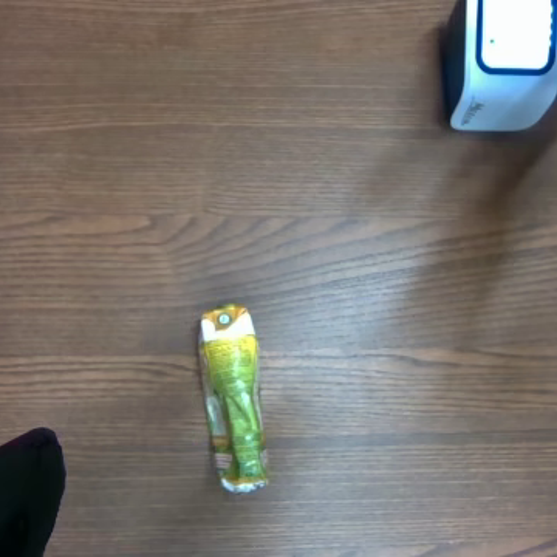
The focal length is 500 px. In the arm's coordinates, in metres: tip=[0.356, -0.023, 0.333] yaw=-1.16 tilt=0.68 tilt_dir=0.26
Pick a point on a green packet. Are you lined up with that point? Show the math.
Green packet: at (228, 339)
Going straight down, the gripper lands at: (268, 404)
Error right in the picture ≈ -0.033 m
Error up in the picture ≈ 0.049 m
Picture right, in the arm's axes = (cos(yaw), sin(yaw)) = (cos(-1.16), sin(-1.16)) = (0.399, -0.917)
Picture up, in the arm's axes = (-sin(yaw), cos(yaw)) = (0.917, 0.399)
Move = error right × picture right + error up × picture up = -0.033 × (0.399, -0.917) + 0.049 × (0.917, 0.399) = (0.032, 0.050) m
New position = tip + move = (0.356, -0.023) + (0.032, 0.050) = (0.388, 0.027) m
Distance to move = √(0.032² + 0.050²) = 0.059 m
Lined up (within 0.02 m)? 0.059 ≥ 0.02, so no
